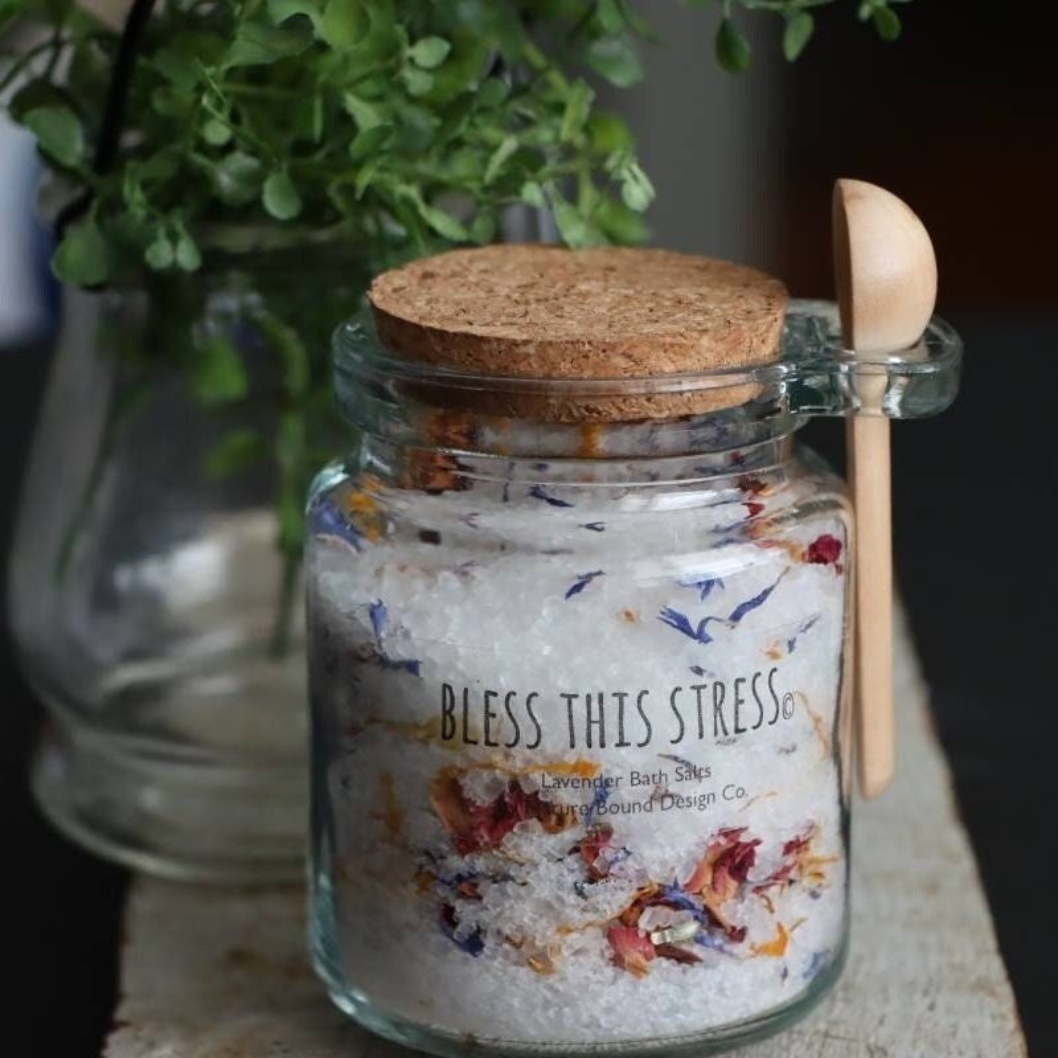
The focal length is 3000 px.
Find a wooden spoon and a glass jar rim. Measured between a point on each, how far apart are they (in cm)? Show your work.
Wooden spoon: pixel (870, 333), depth ≈ 46.5 cm
Glass jar rim: pixel (788, 374), depth ≈ 46.0 cm
Offset in the image plane ≈ 1.5 cm
Depth offset = 46.5 − 46.0 = 0.5 cm
Straight-line distance = √(offset in the image plane² + depth offset²) = √(1.5² + 0.5²) = 1.6 cm
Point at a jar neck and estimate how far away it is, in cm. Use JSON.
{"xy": [582, 456], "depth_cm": 45.4}
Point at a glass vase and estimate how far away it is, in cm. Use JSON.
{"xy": [177, 565], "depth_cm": 59.2}
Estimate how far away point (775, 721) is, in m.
0.462
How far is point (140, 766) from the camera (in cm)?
57.7
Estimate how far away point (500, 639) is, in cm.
45.0
